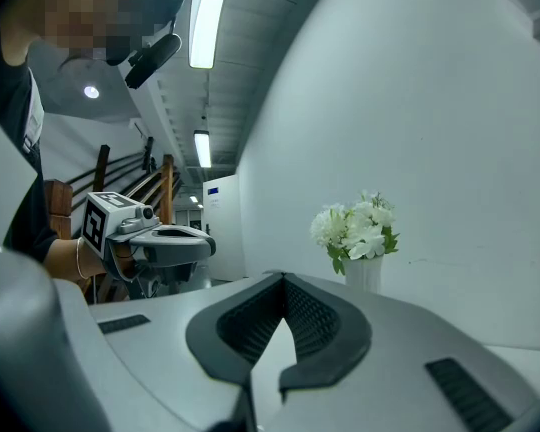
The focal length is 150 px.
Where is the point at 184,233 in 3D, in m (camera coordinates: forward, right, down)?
(0.199, -0.119, 0.025)

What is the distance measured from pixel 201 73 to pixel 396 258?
77.59 inches

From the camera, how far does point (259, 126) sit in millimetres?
1278

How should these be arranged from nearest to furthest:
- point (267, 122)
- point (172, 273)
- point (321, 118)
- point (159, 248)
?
point (159, 248) < point (172, 273) < point (321, 118) < point (267, 122)

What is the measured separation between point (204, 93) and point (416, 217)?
81.12 inches

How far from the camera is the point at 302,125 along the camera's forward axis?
24.47 inches

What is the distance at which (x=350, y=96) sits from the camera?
344 millimetres

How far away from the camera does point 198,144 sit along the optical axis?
1.899m

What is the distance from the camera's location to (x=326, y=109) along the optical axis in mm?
460

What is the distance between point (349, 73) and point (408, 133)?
30.1cm

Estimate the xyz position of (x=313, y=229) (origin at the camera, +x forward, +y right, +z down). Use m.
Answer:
(0.231, 0.068, 0.022)

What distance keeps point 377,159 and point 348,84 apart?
0.281 metres

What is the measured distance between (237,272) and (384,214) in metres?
2.610

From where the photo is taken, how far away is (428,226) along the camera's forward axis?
0.206 metres

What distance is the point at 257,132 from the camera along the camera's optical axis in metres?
1.347

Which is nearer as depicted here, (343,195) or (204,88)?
(343,195)

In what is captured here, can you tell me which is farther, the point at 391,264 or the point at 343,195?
the point at 343,195

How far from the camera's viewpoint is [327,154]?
492 millimetres

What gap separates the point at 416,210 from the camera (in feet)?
0.754

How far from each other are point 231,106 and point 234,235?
6.345 ft

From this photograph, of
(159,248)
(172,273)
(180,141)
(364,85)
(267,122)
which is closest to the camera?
(159,248)

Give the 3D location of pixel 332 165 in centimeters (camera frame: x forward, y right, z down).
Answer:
(47.4, 21.5, -17.4)
